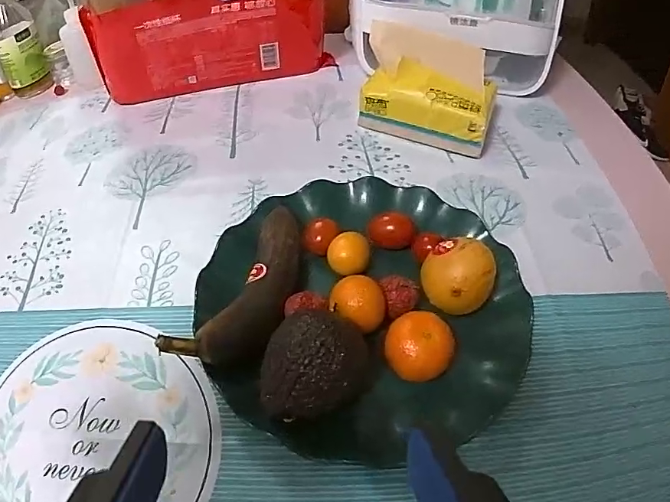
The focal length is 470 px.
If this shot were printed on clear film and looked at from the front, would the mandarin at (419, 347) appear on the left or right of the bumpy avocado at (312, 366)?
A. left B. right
B. right
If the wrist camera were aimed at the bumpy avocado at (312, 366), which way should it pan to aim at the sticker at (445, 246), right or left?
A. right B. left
A. right
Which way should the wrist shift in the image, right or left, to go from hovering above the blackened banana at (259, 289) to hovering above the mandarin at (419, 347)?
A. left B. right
B. right
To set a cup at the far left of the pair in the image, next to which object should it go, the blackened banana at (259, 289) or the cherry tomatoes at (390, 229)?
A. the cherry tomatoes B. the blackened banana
B. the blackened banana
